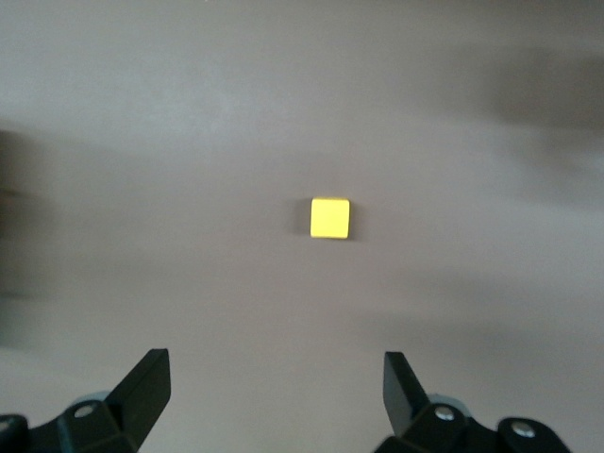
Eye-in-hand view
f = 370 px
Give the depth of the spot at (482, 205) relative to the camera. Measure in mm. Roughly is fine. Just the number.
507
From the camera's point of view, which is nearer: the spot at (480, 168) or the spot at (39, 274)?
spot at (480, 168)
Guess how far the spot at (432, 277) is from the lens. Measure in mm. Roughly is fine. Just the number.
528
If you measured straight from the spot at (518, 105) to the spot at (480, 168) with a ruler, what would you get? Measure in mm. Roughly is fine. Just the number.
95
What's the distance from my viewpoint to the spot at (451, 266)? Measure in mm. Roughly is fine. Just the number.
523
